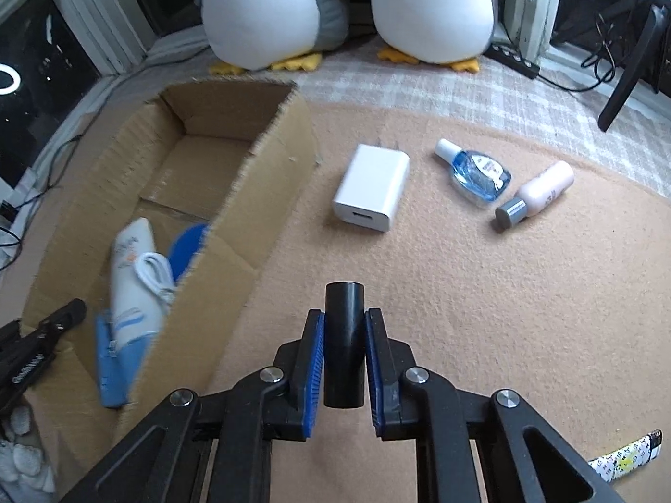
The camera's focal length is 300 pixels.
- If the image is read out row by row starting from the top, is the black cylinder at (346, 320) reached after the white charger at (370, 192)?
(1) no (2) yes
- 2
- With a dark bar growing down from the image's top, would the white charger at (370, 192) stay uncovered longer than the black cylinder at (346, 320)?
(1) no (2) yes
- 1
